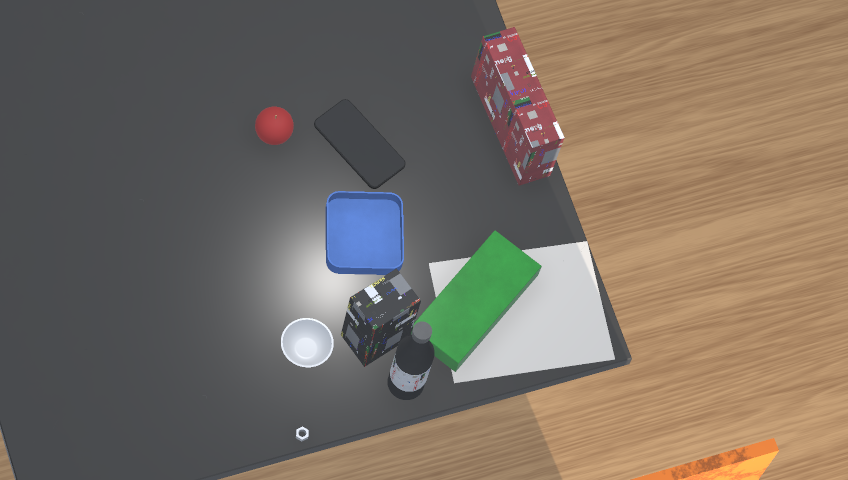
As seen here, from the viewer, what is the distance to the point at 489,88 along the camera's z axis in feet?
15.681

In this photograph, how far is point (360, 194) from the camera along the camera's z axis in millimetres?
4729

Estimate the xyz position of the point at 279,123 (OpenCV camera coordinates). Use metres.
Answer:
(-0.237, -0.191, 4.722)

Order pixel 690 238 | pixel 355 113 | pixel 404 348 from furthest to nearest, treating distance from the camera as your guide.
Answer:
pixel 690 238 > pixel 355 113 > pixel 404 348

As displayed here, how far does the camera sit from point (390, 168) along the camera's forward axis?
476.8 centimetres

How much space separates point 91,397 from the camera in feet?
14.955

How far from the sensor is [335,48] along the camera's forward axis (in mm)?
4854

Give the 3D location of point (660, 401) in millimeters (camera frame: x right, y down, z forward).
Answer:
(442, 302, 5367)

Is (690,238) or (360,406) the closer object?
(360,406)

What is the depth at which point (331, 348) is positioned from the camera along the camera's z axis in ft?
15.128

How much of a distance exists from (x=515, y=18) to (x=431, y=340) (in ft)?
3.947

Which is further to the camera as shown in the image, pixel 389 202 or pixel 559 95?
pixel 559 95

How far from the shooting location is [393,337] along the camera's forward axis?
4592 millimetres

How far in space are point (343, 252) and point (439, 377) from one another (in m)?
0.263

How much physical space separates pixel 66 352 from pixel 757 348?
1471mm

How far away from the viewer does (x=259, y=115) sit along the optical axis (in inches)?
186.55

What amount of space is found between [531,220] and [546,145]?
159 mm
